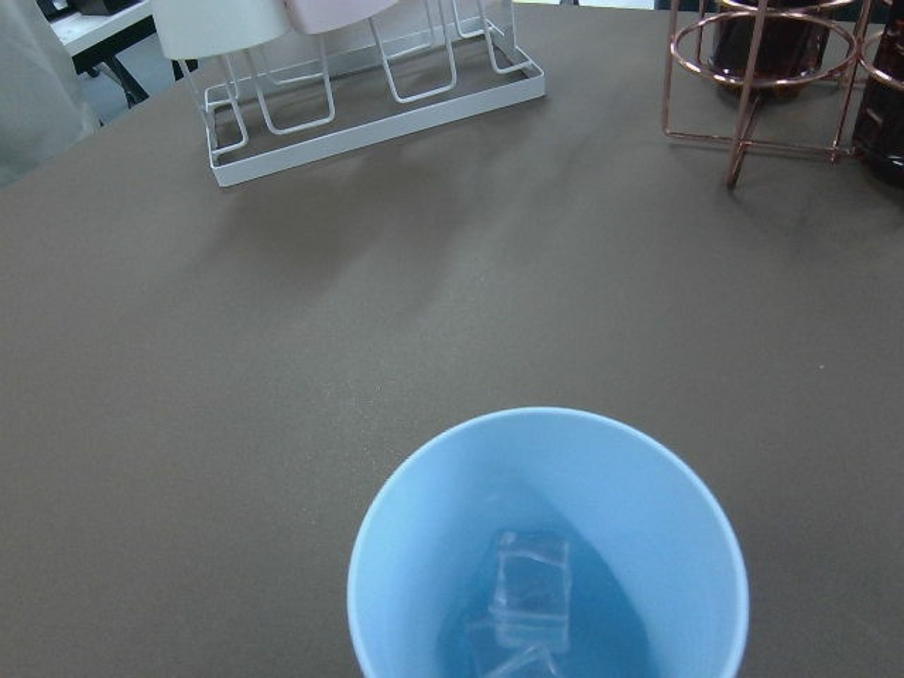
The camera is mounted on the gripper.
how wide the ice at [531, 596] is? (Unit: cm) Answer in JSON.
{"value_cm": 2.0}
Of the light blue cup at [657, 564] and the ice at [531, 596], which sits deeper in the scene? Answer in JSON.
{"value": "ice"}
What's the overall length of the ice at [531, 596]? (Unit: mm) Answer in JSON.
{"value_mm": 30}
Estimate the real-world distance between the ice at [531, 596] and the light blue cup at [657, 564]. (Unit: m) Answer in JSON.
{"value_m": 0.040}
